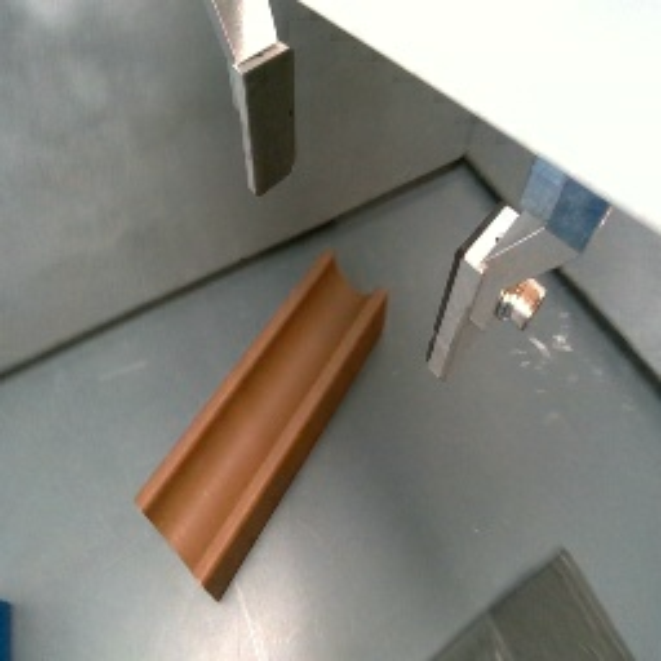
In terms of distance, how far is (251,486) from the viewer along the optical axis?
188mm

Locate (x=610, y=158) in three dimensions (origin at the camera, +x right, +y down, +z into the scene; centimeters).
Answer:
(4.4, -2.0, 6.1)

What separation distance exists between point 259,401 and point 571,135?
179 mm

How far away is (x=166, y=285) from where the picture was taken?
0.265m

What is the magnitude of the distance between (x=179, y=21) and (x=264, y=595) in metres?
0.251

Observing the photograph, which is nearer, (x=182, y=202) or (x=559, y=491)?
(x=559, y=491)

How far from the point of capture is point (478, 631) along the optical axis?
0.590 feet

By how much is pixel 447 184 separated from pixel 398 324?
0.379 feet

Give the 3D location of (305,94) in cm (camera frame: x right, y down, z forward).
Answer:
(-1.1, -12.3, 27.6)

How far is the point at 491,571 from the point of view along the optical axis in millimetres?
197

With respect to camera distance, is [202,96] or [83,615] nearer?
[83,615]

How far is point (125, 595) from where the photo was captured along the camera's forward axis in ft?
0.635

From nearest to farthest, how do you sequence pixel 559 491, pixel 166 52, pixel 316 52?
pixel 559 491 → pixel 166 52 → pixel 316 52

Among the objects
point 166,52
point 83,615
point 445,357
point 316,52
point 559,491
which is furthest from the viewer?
point 316,52

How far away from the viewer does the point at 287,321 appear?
232 mm

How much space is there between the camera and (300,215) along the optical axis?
287 mm

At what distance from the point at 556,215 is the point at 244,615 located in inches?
7.08

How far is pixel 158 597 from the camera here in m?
0.193

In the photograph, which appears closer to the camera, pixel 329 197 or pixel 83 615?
pixel 83 615

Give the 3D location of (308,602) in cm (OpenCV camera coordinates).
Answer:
(-0.7, 9.6, 19.2)

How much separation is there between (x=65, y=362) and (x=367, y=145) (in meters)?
0.231

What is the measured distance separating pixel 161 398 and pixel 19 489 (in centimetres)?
8.0

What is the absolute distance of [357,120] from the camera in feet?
0.953
